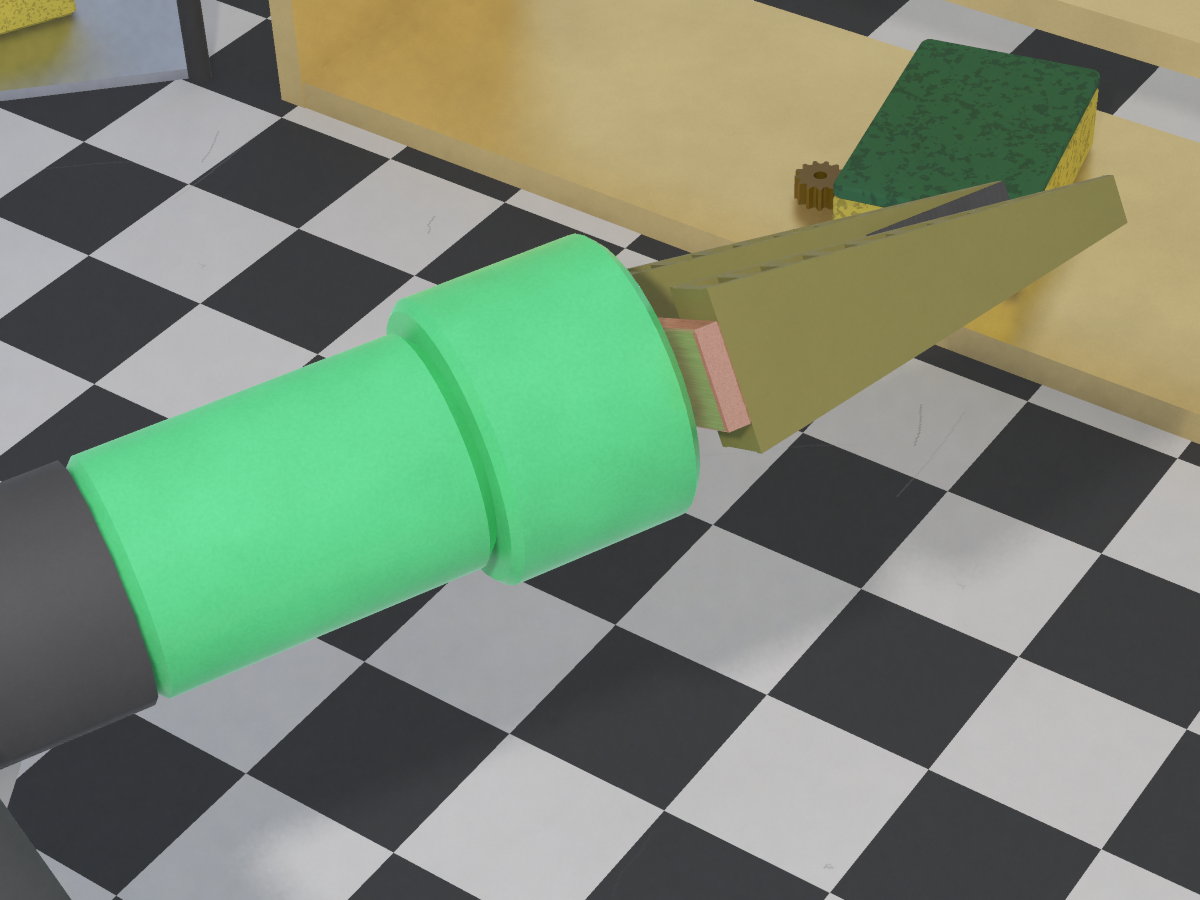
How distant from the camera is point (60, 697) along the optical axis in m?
0.51

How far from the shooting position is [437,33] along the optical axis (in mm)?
1136

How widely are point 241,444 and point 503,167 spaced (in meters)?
0.56

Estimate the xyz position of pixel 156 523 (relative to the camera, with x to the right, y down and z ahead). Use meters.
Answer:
(-0.087, 0.014, 0.509)

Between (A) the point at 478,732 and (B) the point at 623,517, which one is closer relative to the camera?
(B) the point at 623,517

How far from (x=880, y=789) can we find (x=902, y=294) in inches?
11.63

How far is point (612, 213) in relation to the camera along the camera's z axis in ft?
3.41

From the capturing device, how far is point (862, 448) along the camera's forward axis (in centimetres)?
93.1

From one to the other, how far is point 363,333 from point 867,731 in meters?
0.28

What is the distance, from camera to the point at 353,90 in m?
1.10

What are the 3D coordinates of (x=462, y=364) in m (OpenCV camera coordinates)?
(-0.028, -0.017, 0.525)

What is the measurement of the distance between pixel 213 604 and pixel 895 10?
2.362 feet

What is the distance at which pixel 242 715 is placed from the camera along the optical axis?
839 mm

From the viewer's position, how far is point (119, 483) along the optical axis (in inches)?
20.20

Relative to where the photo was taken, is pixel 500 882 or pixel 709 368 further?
pixel 500 882

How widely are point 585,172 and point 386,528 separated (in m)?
0.54

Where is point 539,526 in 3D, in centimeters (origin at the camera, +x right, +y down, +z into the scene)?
(-1.2, 1.6, 53.3)

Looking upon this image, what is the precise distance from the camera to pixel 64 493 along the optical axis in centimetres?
51.3

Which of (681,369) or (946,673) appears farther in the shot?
(946,673)

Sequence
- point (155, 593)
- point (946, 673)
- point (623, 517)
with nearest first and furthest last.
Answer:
point (155, 593)
point (623, 517)
point (946, 673)

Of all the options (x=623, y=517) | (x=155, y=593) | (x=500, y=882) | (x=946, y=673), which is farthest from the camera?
(x=946, y=673)

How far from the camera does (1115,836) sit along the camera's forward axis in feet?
2.58

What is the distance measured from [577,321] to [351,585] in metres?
0.07
